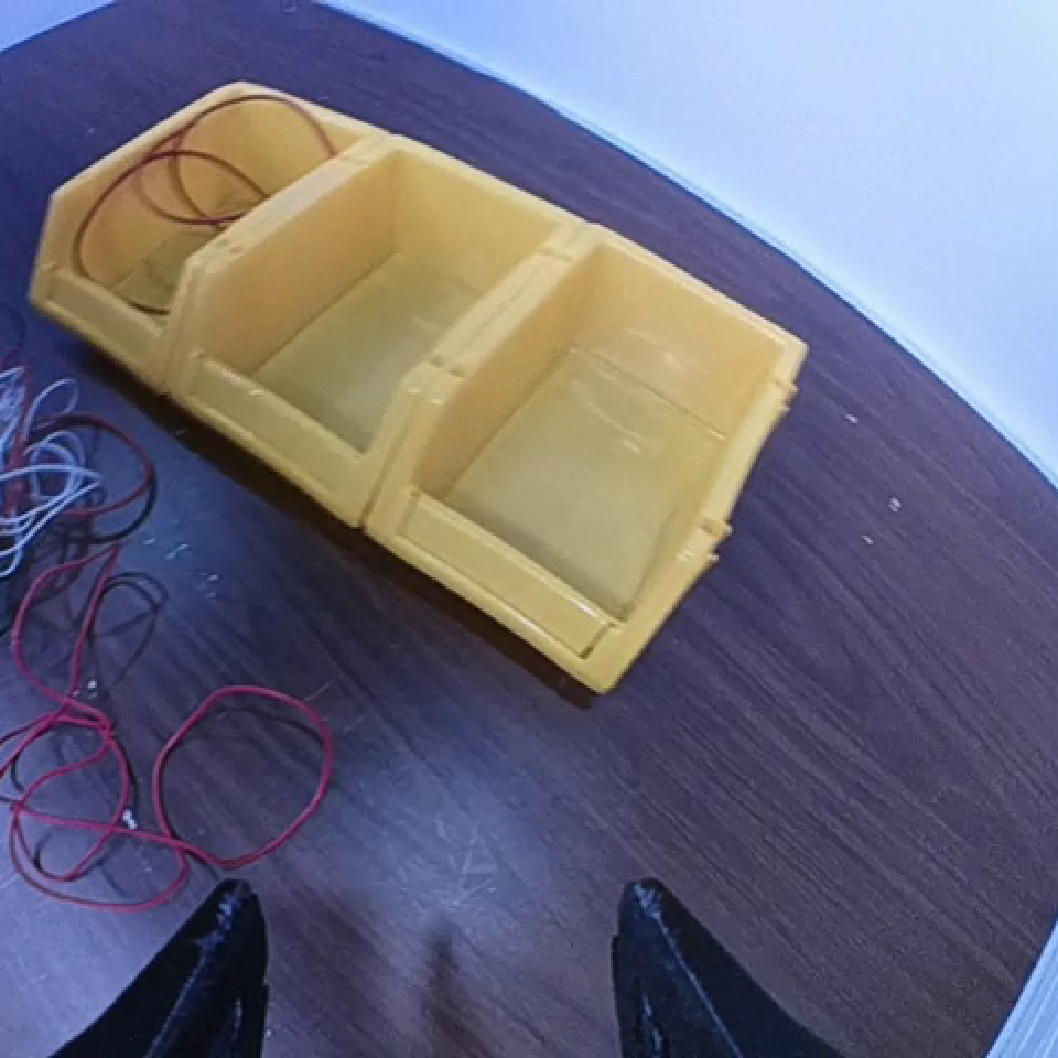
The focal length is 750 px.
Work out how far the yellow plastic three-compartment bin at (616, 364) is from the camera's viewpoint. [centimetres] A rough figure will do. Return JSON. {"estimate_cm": 38}
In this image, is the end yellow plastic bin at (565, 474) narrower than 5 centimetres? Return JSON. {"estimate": false}
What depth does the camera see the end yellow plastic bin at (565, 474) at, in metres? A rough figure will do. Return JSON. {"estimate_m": 0.36}
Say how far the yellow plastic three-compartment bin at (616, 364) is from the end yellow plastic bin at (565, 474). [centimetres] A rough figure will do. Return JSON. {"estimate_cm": 7}
